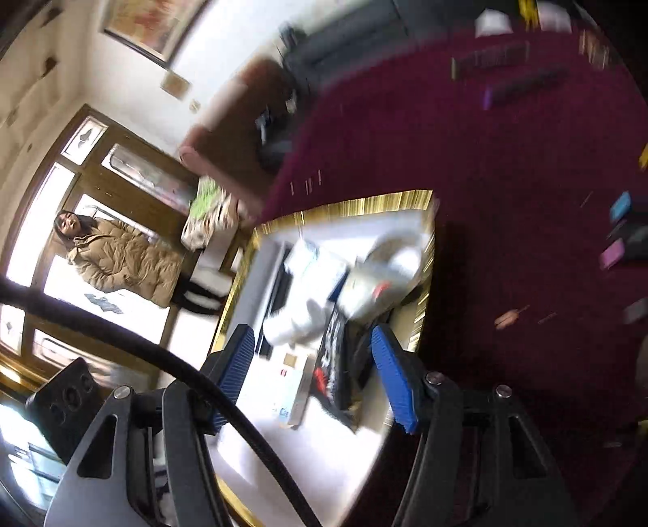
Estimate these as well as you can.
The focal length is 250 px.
1. From the camera's viewpoint, is the tan coat at column 122, row 260 closer in than the tray at column 365, row 203? Answer yes or no.
no
2. I'm trying to figure out how much farther back pixel column 189, row 161 is than pixel column 318, row 294. Any idea?
roughly 87.1 cm
3. Is pixel column 489, row 88 set back farther from the camera than pixel column 248, row 113? Answer yes or no.
no
4. Can you tell if pixel column 350, row 451 is closer to the camera than pixel column 289, row 118? Answer yes or no.
yes
5. Estimate how far from the lens pixel column 179, row 87 is.
roughly 155.2 cm
